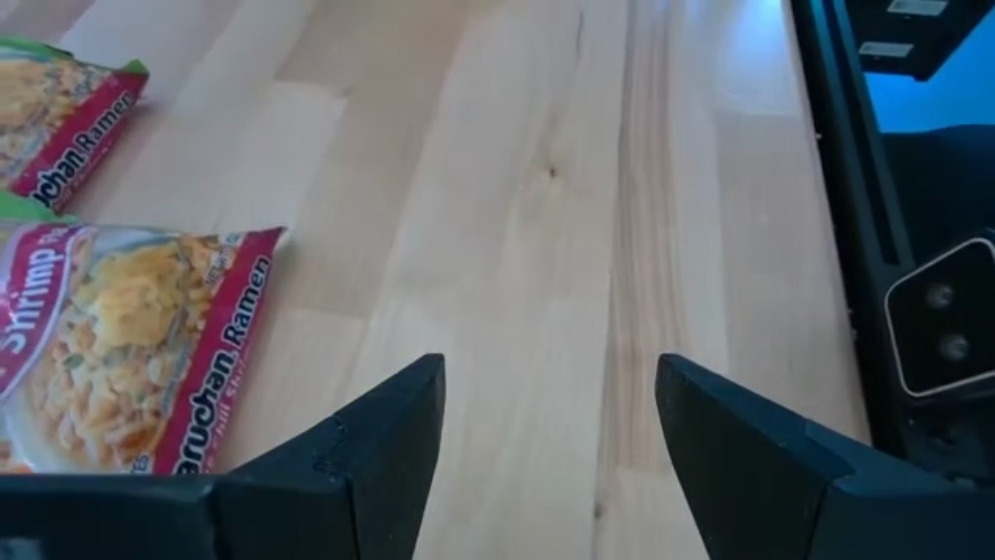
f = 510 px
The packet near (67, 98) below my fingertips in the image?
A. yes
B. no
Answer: B.
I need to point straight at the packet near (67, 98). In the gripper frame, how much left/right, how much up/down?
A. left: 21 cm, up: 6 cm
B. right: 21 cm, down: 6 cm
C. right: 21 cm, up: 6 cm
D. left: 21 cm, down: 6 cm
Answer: A.
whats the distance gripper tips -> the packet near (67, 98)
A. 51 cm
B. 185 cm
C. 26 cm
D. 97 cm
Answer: C.
